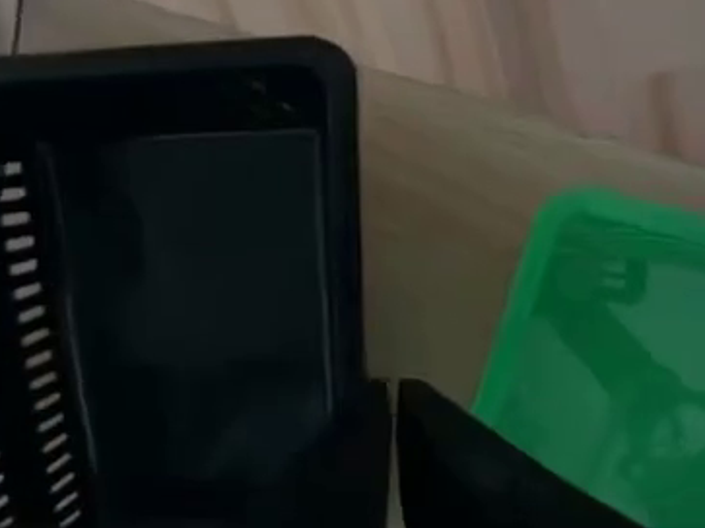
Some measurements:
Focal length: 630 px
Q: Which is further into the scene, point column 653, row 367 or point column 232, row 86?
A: point column 653, row 367
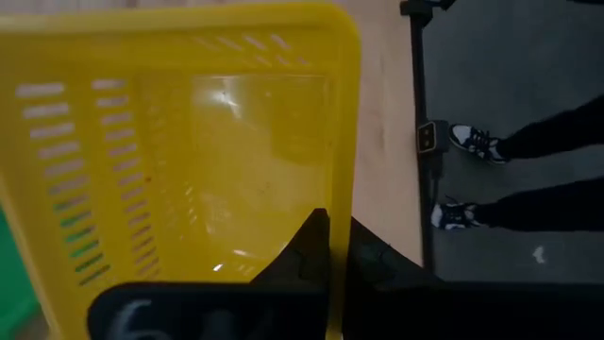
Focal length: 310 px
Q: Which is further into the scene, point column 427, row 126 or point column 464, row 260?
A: point column 464, row 260
